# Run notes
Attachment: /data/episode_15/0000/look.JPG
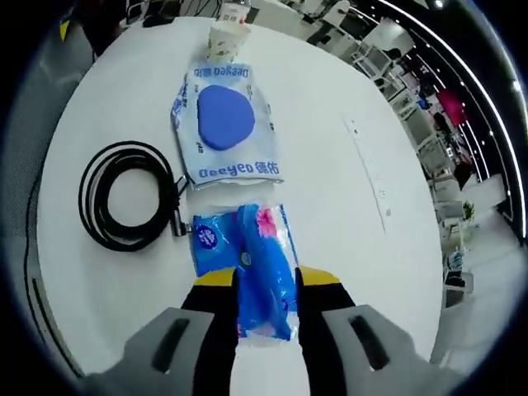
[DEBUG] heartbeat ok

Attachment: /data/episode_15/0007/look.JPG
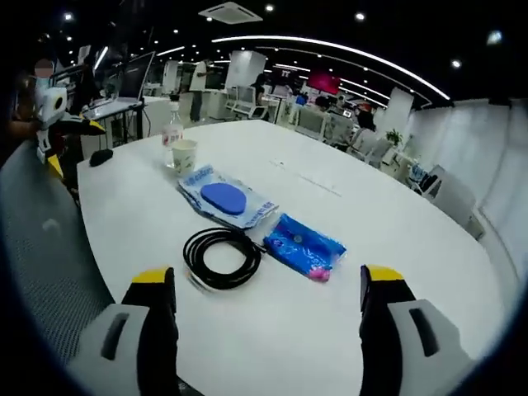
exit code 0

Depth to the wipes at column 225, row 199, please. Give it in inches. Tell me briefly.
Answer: About 14.4 inches from the camera.
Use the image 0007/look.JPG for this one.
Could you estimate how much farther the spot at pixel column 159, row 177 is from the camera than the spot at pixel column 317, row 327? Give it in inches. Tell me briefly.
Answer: Roughly 8.3 inches farther from the camera.
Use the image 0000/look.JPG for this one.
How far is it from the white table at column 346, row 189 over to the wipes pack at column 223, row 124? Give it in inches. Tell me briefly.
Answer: Around 8.4 inches.
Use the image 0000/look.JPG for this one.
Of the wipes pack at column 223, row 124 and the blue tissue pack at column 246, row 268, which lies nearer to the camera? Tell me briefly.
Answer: I'd say the blue tissue pack.
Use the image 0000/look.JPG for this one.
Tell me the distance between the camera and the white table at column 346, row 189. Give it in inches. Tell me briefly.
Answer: Depth: 10.5 inches.
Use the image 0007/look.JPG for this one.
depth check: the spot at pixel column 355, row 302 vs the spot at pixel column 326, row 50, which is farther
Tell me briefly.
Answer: The spot at pixel column 326, row 50 is more distant.
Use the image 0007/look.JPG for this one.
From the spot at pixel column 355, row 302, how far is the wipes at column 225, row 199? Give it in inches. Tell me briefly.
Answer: Estimated: 12.8 inches.
